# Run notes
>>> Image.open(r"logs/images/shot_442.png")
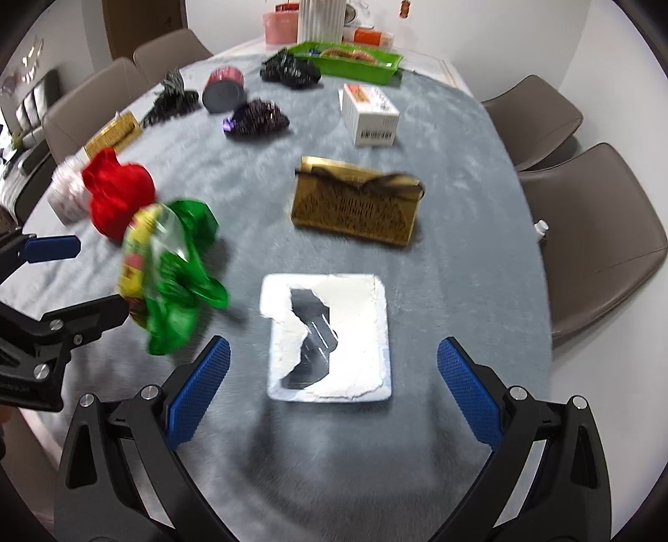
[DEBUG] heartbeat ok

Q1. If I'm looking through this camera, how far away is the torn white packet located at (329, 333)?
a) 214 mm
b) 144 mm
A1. b

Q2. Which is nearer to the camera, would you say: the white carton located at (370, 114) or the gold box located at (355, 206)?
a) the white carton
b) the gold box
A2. b

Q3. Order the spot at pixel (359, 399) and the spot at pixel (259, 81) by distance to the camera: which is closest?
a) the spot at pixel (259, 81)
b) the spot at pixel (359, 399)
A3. b

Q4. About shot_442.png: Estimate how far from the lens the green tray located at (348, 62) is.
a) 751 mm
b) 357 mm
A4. b

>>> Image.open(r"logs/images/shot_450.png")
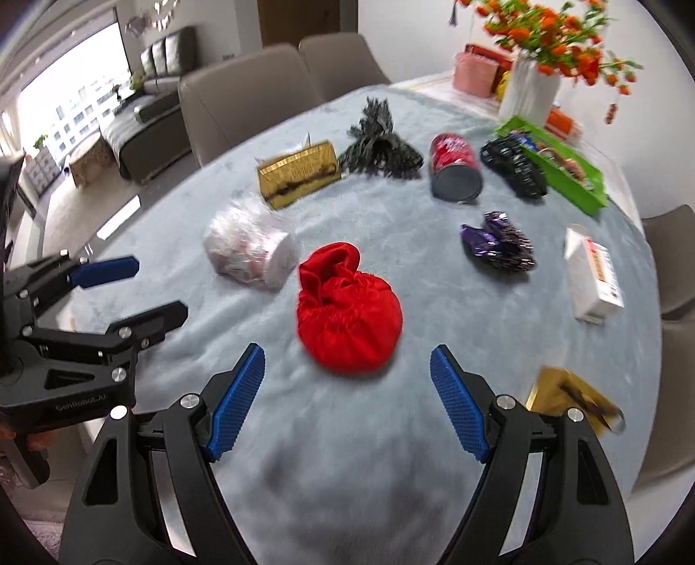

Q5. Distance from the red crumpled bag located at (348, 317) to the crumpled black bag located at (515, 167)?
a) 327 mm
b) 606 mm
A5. a

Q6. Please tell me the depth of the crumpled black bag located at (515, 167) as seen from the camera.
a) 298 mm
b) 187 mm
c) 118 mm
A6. a

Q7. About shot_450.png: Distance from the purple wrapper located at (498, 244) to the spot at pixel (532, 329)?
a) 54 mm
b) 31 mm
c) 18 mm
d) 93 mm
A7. d

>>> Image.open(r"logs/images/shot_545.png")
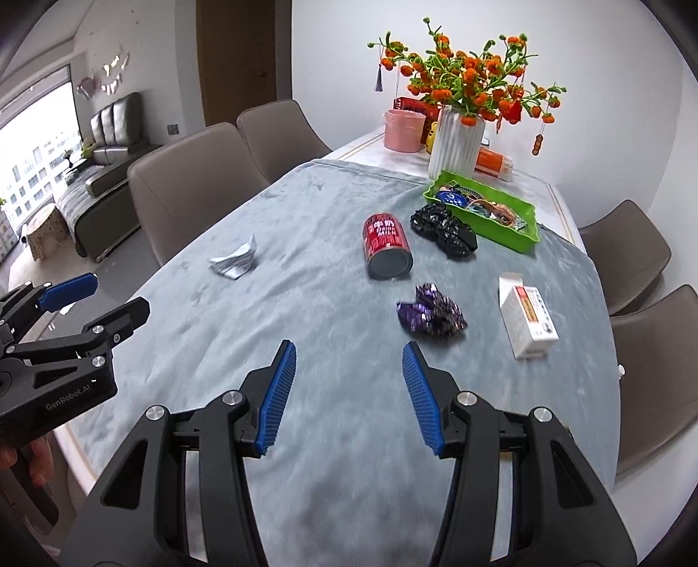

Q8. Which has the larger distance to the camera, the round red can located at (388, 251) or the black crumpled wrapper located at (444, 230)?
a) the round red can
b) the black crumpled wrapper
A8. b

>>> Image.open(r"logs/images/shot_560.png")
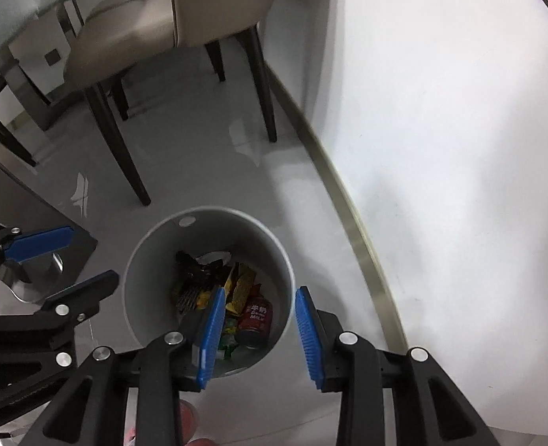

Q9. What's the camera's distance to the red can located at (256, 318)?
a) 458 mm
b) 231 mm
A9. a

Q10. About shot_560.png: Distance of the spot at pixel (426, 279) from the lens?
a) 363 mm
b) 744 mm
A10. a

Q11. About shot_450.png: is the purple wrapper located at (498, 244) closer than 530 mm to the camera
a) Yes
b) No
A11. a

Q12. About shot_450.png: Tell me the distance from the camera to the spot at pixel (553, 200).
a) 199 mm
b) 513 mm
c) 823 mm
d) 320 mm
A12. d

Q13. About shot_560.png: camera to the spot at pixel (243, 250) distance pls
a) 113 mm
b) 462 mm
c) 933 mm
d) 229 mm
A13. b

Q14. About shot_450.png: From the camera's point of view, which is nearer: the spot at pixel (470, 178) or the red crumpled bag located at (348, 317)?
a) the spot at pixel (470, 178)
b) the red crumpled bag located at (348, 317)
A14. b

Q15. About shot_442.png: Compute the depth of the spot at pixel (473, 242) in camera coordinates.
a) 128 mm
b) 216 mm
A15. b

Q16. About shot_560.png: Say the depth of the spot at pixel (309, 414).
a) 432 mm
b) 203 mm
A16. a

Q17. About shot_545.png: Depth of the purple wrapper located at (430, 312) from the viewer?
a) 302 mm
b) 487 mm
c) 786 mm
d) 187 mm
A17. a

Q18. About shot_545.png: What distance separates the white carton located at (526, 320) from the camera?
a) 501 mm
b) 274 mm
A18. b

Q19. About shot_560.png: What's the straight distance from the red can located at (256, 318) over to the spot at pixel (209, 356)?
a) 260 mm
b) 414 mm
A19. b

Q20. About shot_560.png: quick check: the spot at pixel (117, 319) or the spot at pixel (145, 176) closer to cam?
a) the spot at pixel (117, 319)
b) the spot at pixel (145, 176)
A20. a

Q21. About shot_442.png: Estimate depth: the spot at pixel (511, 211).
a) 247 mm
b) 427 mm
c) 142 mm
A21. a

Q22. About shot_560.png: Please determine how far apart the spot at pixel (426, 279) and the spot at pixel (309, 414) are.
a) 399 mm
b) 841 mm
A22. a

